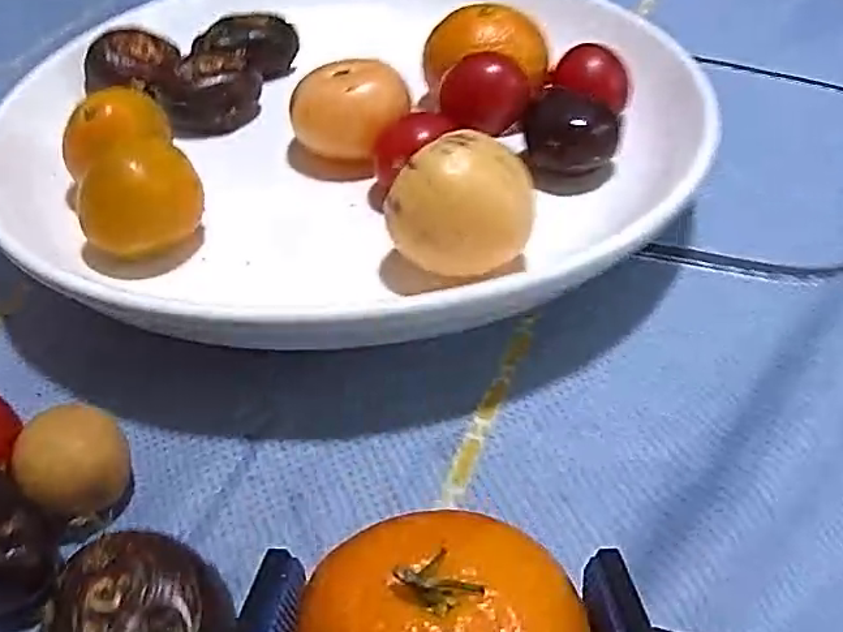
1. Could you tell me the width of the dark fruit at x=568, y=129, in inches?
1.2 in
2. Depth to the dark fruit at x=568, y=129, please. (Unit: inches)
9.7 in
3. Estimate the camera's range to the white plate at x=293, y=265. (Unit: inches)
9.1 in
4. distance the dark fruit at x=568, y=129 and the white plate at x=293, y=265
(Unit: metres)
0.096 m
